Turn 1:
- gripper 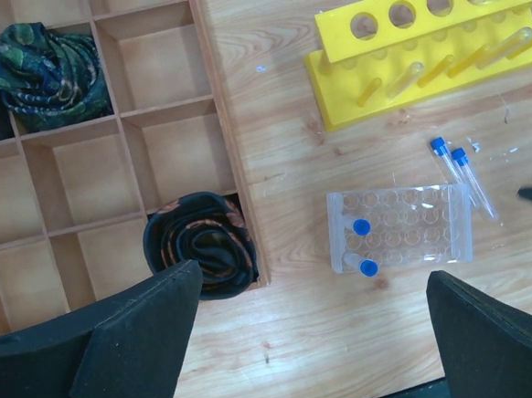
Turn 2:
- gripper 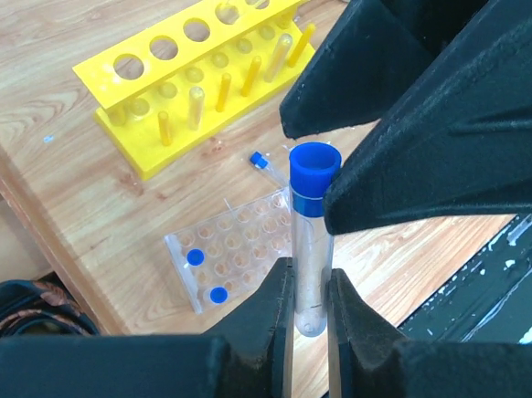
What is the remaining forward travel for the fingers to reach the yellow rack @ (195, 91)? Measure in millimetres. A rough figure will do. 203 mm.
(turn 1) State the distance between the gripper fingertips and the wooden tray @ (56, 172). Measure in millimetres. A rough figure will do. 332 mm.
